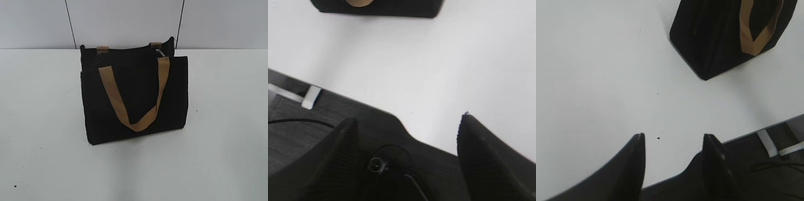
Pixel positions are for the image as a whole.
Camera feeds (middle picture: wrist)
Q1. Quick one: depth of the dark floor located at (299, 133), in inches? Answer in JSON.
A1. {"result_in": 50.8}

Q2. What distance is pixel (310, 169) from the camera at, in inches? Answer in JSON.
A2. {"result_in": 3.0}

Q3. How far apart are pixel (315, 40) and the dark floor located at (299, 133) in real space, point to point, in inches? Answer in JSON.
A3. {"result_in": 37.8}

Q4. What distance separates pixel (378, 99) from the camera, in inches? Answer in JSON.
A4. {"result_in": 15.9}

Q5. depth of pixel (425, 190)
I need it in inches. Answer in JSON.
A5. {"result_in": 43.9}

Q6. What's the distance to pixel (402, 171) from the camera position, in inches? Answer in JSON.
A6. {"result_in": 44.2}

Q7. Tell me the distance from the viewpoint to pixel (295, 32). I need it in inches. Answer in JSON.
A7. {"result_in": 18.5}

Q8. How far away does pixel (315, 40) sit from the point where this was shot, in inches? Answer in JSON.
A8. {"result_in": 18.1}

